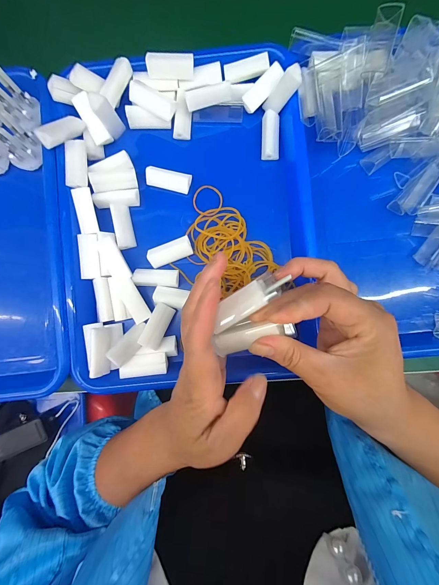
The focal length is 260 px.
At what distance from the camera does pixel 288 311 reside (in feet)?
0.539

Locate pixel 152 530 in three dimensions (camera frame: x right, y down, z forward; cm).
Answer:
(-4.2, 14.9, 16.7)

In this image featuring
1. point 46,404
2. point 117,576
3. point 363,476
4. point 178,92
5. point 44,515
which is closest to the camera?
point 117,576

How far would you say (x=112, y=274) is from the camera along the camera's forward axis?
0.868ft

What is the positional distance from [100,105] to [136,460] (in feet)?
1.042

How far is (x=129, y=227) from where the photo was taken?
28.1 centimetres

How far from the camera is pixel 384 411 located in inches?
6.50

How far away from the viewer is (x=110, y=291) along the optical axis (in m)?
0.266

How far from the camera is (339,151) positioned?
29.0cm

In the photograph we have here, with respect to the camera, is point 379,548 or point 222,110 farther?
point 222,110

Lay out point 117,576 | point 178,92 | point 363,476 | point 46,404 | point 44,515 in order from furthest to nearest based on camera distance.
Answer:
point 46,404 > point 178,92 > point 44,515 > point 363,476 > point 117,576

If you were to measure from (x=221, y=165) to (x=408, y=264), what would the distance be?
234 millimetres

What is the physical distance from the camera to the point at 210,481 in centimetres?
20.8

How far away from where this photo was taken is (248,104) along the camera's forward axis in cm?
27.2

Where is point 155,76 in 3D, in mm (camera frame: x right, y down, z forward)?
(-64, -218, 264)

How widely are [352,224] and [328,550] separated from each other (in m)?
0.280

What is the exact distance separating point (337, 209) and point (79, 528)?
15.56 inches

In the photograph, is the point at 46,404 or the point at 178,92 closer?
the point at 178,92

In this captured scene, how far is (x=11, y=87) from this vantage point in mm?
261

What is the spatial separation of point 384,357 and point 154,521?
179 mm

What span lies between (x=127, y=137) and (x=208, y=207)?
0.121 m

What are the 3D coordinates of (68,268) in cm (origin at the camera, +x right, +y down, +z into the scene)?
(-14.9, -2.4, 26.0)

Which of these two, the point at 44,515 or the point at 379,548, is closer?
the point at 379,548
